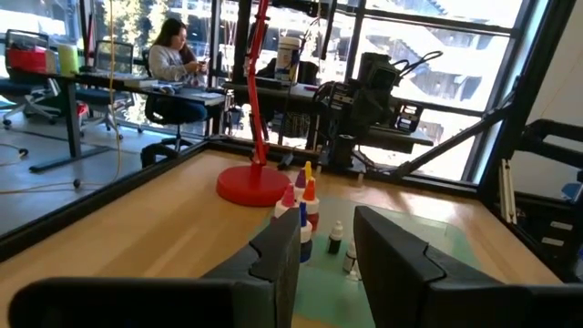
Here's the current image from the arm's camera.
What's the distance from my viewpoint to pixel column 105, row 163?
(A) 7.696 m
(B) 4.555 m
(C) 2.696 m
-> C
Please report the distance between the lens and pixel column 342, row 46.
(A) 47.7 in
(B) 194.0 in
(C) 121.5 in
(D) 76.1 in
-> C
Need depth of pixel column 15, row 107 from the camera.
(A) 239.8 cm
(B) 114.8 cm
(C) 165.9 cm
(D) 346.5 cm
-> D
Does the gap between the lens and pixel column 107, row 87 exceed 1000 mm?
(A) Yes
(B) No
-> A
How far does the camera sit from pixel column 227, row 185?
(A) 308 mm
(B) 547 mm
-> B
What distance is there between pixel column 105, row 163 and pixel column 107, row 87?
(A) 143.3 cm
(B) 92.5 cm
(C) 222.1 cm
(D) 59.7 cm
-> B
